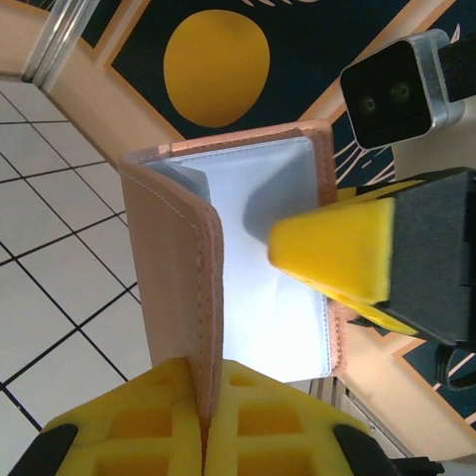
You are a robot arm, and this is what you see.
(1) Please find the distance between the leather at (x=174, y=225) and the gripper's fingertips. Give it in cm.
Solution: 4.1
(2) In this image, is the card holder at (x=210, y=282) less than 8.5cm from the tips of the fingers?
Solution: Yes.
